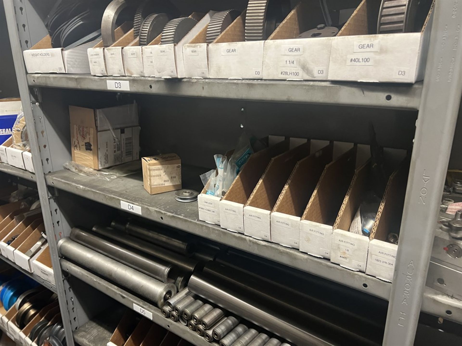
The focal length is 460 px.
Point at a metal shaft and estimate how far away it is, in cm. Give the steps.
Position in the image: (117, 271)
Opposite edges: (57, 244), (169, 296)
Apparent size = sqrt((169 - 57)^2 + (296 - 244)^2) = 123 px
Real size ≈ 30.7 cm
Distance = focal length * real size / apparent size = 460 * 30.7 / 123 = 114.8 cm
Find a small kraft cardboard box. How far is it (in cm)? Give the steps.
Position in the image: (105, 135)
Opposite edges: (70, 138), (139, 132)
Apparent size = sqrt((139 - 70)^2 + (138 - 132)^2) = 69 px
Real size ≈ 18.4 cm
Distance = focal length * real size / apparent size = 460 * 18.4 / 69 = 122.7 cm
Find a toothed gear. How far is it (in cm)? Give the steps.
Position in the image: (177, 30)
Opposite edges: (160, 41), (193, 18)
Apparent size = sqrt((193 - 160)^2 + (41 - 18)^2) = 40 px
Real size ≈ 7.8 cm
Distance = focal length * real size / apparent size = 460 * 7.8 / 40 = 89.7 cm
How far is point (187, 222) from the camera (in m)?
0.926
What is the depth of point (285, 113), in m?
1.052
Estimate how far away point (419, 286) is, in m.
0.689
